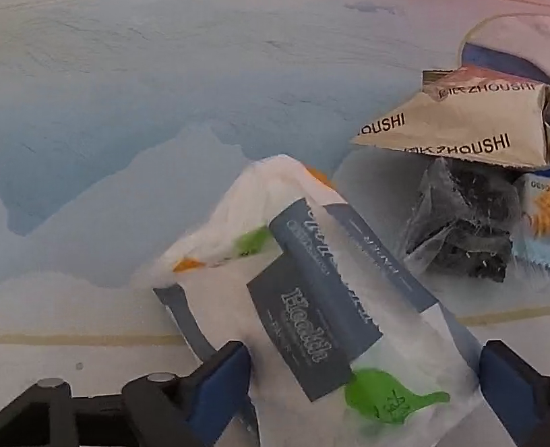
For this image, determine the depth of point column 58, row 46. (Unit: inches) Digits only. 12.2
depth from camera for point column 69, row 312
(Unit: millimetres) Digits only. 191
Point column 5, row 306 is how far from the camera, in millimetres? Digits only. 192
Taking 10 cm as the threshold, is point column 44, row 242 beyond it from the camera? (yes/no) yes
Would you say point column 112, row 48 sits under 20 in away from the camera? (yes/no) yes
